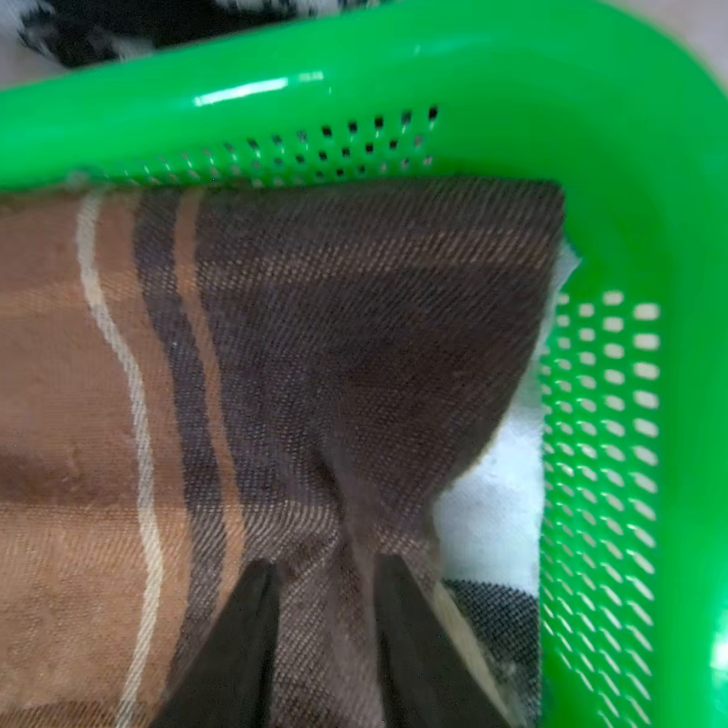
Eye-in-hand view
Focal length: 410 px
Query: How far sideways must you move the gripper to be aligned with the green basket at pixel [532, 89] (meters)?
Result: To be in line with the green basket at pixel [532, 89], the fingertips should slide 0.05 meters right.
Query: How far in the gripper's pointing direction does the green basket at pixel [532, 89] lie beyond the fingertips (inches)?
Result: The approach-axis offset between the TCP and the green basket at pixel [532, 89] is 2 inches.
